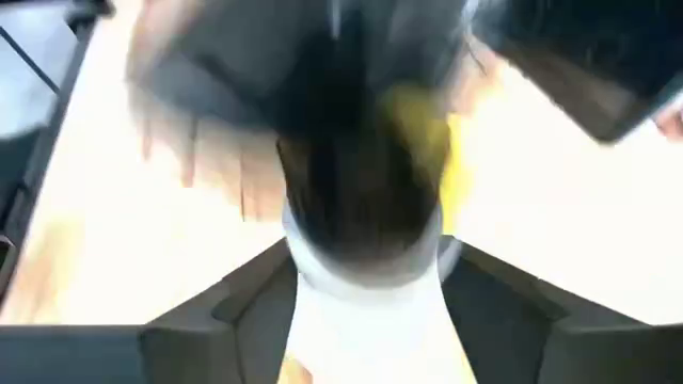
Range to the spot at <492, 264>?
Roughly 8.2 centimeters.
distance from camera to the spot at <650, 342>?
Roughly 4.2 centimeters.
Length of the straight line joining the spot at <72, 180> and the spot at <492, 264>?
Roughly 37.8 centimeters.
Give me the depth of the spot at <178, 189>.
Roughly 31.4 centimeters.
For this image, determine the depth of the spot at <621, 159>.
Roughly 31.4 centimeters.
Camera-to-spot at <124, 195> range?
Roughly 31.2 centimeters.
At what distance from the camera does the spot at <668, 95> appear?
Roughly 13.0 centimeters.
